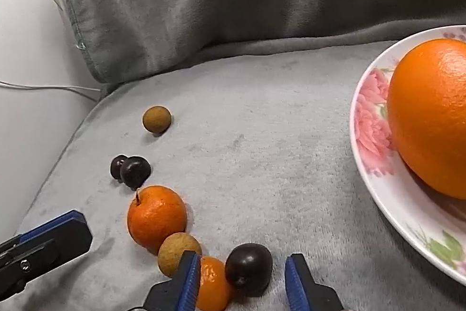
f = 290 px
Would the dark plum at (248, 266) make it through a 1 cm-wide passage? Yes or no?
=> no
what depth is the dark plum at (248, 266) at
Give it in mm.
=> ~129 mm
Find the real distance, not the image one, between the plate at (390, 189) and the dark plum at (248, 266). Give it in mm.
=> ~71 mm
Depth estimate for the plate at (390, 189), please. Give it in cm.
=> ~10.8 cm
